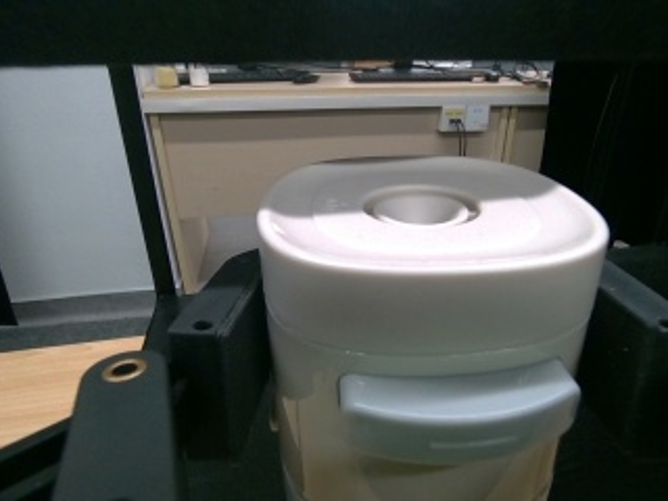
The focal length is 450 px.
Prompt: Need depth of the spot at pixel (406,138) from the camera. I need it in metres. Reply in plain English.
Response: Looking through the camera, the spot at pixel (406,138) is about 1.60 m away.

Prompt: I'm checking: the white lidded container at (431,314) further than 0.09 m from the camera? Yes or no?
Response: No.

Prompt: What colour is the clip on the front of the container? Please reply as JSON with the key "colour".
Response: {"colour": "light grey"}

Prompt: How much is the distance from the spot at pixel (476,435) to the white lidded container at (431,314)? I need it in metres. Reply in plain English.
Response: The 3D distance between the spot at pixel (476,435) and the white lidded container at (431,314) comes to 0.02 m.

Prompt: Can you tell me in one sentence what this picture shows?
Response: A pale lidded container with a round recess in its top sits between black gripper parts, with a desk in the background.

